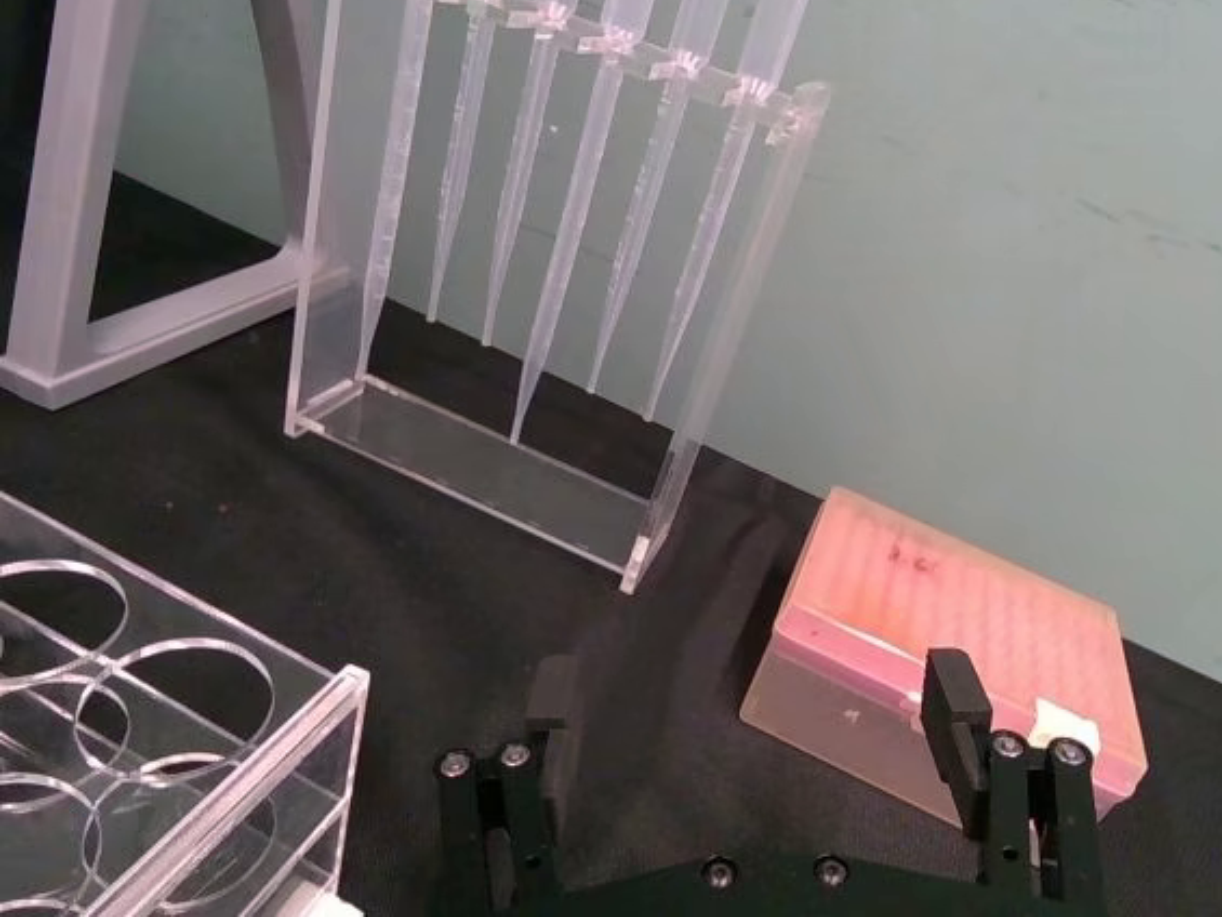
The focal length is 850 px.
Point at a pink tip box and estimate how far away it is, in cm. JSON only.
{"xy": [887, 587], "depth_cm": 28.3}
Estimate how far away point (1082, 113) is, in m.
0.582
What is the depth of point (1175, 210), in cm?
58.9
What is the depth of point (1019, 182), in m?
0.612
